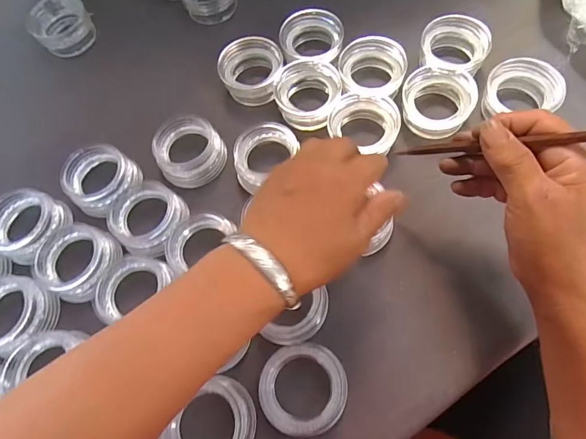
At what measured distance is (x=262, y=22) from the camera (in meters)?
0.540

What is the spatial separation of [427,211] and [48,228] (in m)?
0.352

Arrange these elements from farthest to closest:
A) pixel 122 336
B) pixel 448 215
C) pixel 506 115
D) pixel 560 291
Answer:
pixel 448 215 → pixel 506 115 → pixel 560 291 → pixel 122 336

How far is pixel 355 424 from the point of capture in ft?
0.990

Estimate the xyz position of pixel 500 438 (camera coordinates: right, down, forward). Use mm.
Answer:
(241, 255, 449)

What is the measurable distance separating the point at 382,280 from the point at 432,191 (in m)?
0.100

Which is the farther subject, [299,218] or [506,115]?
[506,115]

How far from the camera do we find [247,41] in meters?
0.421

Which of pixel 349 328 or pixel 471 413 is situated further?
pixel 471 413

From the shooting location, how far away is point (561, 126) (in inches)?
9.25

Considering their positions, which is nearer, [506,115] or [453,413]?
[506,115]

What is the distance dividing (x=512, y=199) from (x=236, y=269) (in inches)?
6.73

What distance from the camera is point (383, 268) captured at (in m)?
0.342

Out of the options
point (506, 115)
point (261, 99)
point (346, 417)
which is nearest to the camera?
point (506, 115)

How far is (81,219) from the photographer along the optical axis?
1.321 feet

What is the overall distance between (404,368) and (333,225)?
0.164 m

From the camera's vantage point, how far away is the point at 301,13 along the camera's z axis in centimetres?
41.9

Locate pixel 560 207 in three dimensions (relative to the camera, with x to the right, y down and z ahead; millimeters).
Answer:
(152, -7, 218)

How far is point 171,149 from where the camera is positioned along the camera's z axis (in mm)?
413

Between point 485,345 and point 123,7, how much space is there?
0.576 meters

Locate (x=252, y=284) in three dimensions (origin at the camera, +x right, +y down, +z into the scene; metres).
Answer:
(-0.022, 0.036, 0.217)

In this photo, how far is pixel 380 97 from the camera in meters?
0.393
